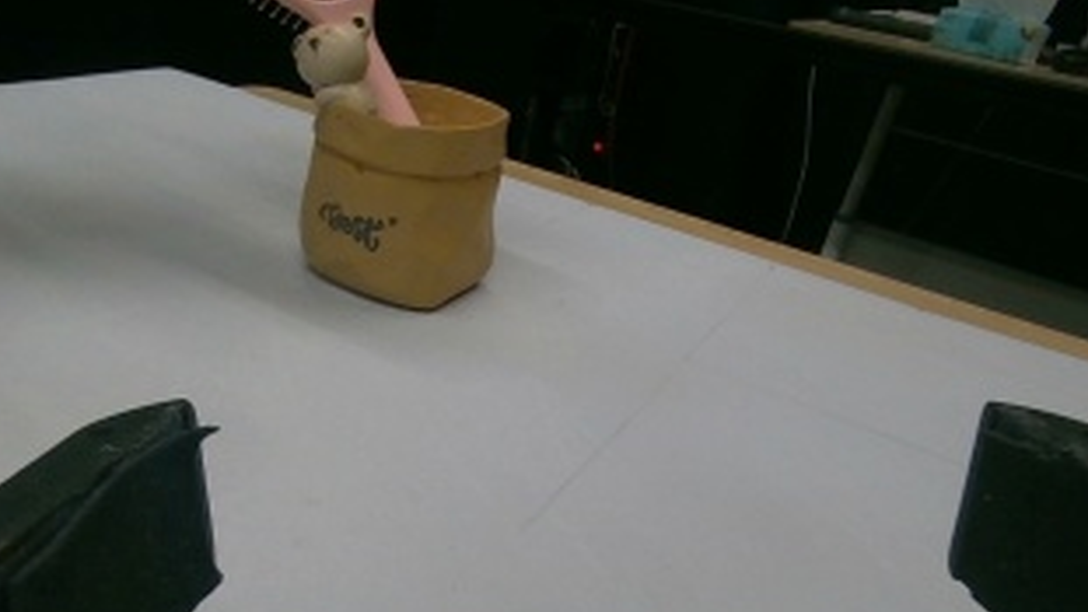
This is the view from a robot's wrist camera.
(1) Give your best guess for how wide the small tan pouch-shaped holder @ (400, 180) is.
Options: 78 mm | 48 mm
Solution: 78 mm
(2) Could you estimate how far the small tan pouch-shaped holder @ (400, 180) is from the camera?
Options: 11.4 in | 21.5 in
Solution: 11.4 in
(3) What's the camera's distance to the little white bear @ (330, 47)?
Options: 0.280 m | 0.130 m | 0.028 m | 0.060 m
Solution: 0.280 m
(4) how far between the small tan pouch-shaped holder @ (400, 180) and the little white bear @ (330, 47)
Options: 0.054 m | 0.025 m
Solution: 0.054 m
